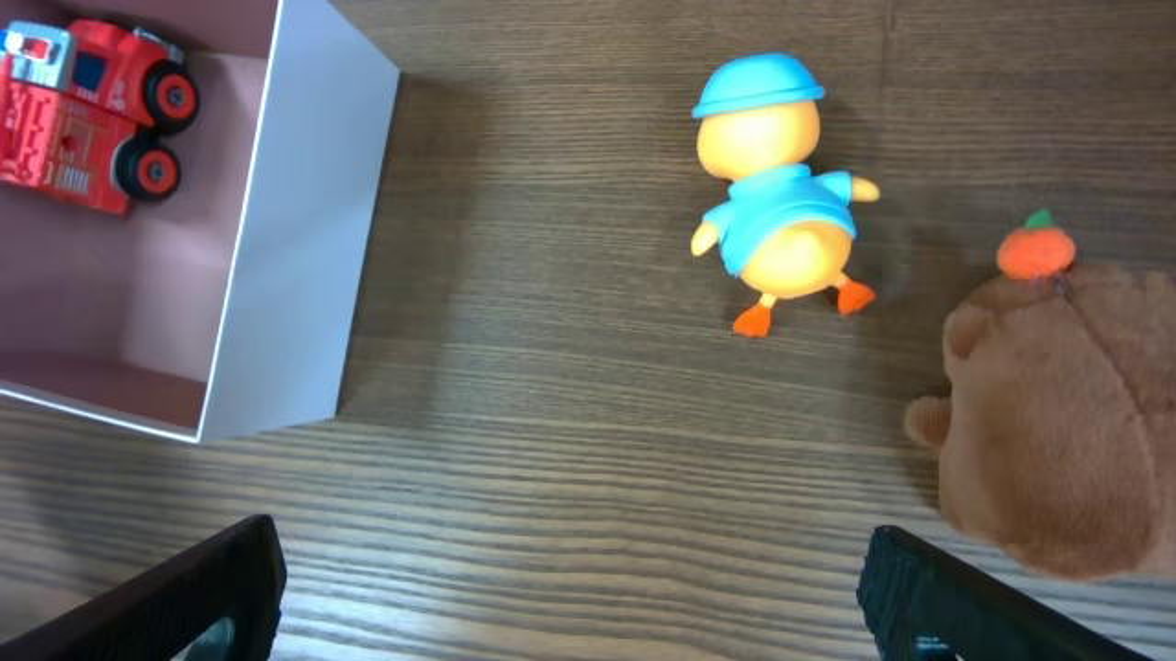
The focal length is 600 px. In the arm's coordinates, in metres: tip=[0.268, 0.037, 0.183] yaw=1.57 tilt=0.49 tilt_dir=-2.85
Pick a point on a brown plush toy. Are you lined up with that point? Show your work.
Brown plush toy: at (1051, 430)
Where the gripper would land: (645, 417)
Offset right in the image ≈ 0.138 m
Offset up in the image ≈ 0.006 m (measured in the arm's xy plane; from this camera angle, the point appears below the landing spot)
Image right, in the arm's axes = (cos(yaw), sin(yaw)) = (cos(1.57), sin(1.57)) = (0.001, 1.000)
Image up, in the arm's axes = (-sin(yaw), cos(yaw)) = (-1.000, 0.001)
Move = offset right × image right + offset up × image up = 0.138 × (0.001, 1.000) + 0.006 × (-1.000, 0.001) = (-0.006, 0.138) m
Target = tip + move = (0.268, 0.037) + (-0.006, 0.138) = (0.262, 0.175) m
Distance to move = √((-0.006)² + 0.138²) = 0.138 m
Lined up (within 0.02 m)? 0.138 ≥ 0.02, so no
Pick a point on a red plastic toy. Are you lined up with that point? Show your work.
Red plastic toy: at (100, 94)
Where the gripper would land: (645, 417)
Offset right in the image ≈ -0.266 m
Offset up in the image ≈ 0.155 m
Image right, in the arm's axes = (cos(yaw), sin(yaw)) = (cos(1.57), sin(1.57)) = (0.001, 1.000)
Image up, in the arm's axes = (-sin(yaw), cos(yaw)) = (-1.000, 0.001)
Move = offset right × image right + offset up × image up = -0.266 × (0.001, 1.000) + 0.155 × (-1.000, 0.001) = (-0.155, -0.266) m
Target = tip + move = (0.268, 0.037) + (-0.155, -0.266) = (0.113, -0.229) m
Distance to move = √((-0.155)² + (-0.266)²) = 0.308 m
Lined up (within 0.02 m)? 0.308 ≥ 0.02, so no
